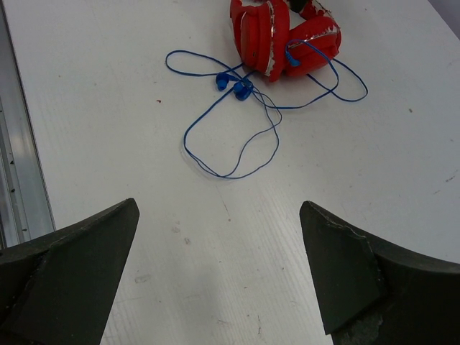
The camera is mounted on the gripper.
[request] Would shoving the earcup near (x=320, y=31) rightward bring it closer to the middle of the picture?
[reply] no
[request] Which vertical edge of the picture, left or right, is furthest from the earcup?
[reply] left
